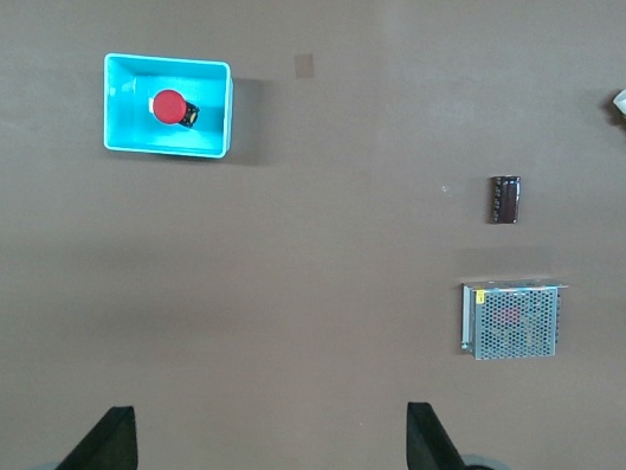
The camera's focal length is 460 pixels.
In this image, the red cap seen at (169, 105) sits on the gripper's left.
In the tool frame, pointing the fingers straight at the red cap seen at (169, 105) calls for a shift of 14.3 cm left and 18.6 cm up.
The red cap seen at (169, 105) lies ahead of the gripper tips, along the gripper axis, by 37.7 cm.
